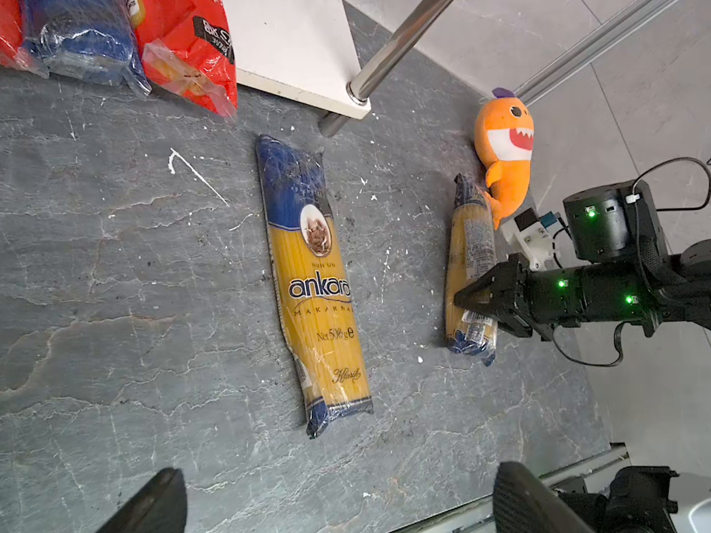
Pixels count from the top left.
Comparing the spot at pixel (16, 397) and the spot at pixel (315, 372), the more distant object is the spot at pixel (315, 372).
Between the spot at pixel (348, 179) and the spot at pixel (673, 272), the object deeper in the scene is the spot at pixel (348, 179).
Measured from the camera, the spot at pixel (661, 102) is 76 centimetres away.
In this photo, of the spot at pixel (40, 41) and the spot at pixel (252, 524), the more distant one is the spot at pixel (252, 524).
